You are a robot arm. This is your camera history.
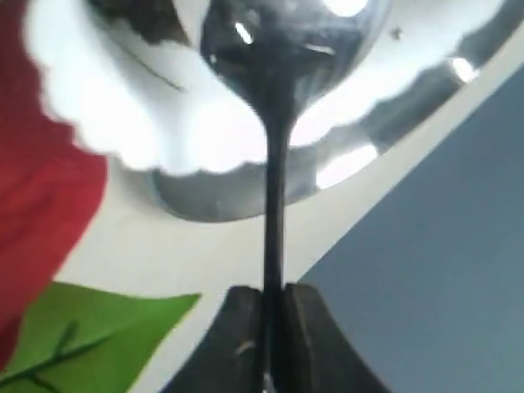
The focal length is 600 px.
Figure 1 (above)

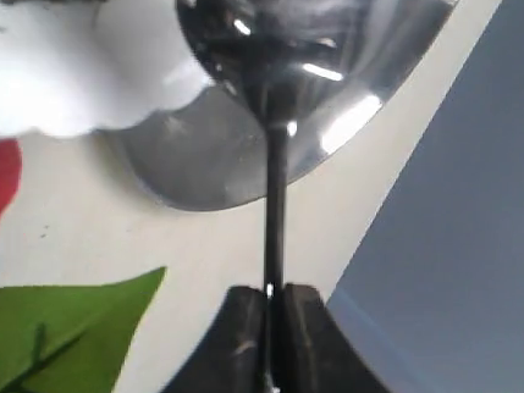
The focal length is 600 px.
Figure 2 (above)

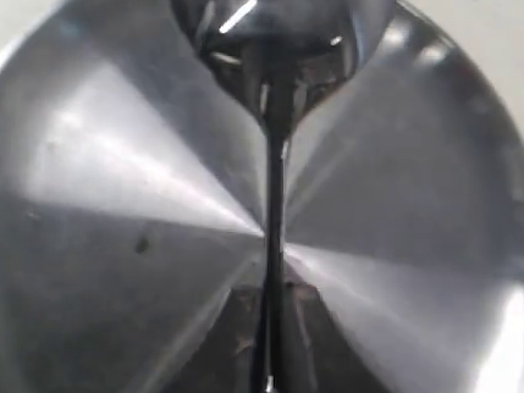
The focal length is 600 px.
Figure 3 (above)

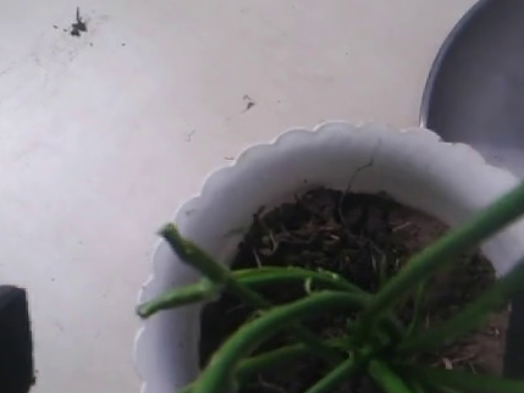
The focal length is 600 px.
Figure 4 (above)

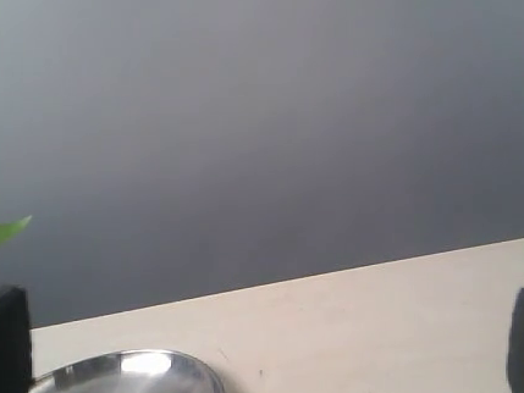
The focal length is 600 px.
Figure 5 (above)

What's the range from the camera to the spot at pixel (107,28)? 91.0 centimetres.
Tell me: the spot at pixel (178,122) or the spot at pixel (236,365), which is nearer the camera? The spot at pixel (236,365).
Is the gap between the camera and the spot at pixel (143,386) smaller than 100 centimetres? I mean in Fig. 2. Yes.
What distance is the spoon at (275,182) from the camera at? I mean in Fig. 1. 11.5 centimetres.
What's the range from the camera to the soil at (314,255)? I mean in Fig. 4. 18.4 centimetres.
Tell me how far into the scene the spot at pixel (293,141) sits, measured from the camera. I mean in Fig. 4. 17.9 centimetres.
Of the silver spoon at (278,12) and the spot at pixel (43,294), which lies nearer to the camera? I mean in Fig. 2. The silver spoon at (278,12).
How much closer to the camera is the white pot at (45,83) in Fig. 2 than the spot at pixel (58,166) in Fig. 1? 2.9 centimetres.
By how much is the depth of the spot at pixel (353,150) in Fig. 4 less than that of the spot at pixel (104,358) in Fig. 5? 43.4 centimetres.
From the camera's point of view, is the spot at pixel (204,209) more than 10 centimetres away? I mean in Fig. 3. Yes.
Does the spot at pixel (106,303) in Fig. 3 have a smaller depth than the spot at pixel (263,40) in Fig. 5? Yes.
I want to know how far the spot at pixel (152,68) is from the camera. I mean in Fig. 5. 92.4 centimetres.
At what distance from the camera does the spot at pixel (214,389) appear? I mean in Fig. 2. 8.1 centimetres.
